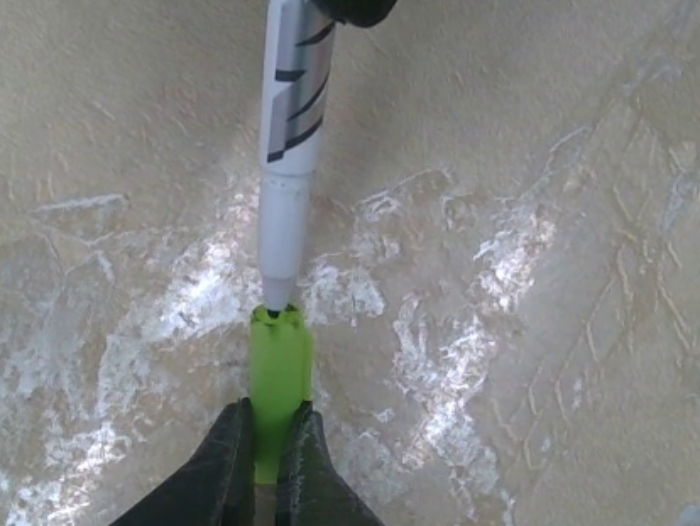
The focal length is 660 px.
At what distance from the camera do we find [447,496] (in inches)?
6.21

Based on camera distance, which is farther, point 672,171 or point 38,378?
point 672,171

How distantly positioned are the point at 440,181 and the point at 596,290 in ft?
0.155

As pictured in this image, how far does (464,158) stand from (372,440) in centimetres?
7.3

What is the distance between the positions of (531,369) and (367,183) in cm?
6.1

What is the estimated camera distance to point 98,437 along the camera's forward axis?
15.0cm

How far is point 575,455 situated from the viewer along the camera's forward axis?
16.3cm

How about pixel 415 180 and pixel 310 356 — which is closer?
pixel 310 356

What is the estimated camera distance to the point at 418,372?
0.527 ft

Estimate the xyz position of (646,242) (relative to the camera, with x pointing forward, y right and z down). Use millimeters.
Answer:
(171, 74, -5)

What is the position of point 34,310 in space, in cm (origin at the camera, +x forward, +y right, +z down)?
(15.2, -7.5, 1.1)

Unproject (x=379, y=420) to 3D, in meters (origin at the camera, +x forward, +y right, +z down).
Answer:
(0.158, 0.007, 0.038)

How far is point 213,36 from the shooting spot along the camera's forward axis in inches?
6.46

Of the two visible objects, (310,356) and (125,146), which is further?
(125,146)

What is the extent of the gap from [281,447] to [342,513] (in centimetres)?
4.8

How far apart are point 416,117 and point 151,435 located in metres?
0.101

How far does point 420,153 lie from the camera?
167 millimetres

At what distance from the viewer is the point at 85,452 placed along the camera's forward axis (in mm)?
149

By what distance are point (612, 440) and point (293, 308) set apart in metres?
0.089

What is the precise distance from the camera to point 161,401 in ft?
0.501

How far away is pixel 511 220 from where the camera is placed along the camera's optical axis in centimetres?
16.8
